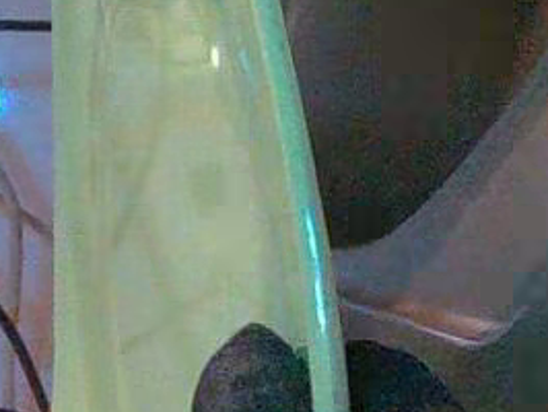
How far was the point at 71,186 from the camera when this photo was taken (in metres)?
0.225

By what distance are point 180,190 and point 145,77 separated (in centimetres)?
3.0

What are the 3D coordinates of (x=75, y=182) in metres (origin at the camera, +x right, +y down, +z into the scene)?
(-0.053, -0.006, 0.222)

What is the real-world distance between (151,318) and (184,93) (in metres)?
0.049

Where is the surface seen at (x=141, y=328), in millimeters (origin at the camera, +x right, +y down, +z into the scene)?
(-29, 28, 183)

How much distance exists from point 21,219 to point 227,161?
438 millimetres

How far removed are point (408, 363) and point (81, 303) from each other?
0.481ft

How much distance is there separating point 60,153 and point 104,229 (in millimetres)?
45

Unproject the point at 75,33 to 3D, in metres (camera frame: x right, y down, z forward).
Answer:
(-0.051, -0.043, 0.218)

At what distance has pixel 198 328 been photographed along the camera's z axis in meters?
0.157

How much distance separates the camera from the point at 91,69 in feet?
0.692

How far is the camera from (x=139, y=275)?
184 mm

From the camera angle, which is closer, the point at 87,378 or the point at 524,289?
the point at 524,289

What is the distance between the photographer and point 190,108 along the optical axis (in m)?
0.162

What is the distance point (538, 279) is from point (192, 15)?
79 mm

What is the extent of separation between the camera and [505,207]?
0.167 metres

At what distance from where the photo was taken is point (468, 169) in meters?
0.191

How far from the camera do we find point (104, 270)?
20.2 cm

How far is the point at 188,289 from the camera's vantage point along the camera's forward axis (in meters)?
0.162
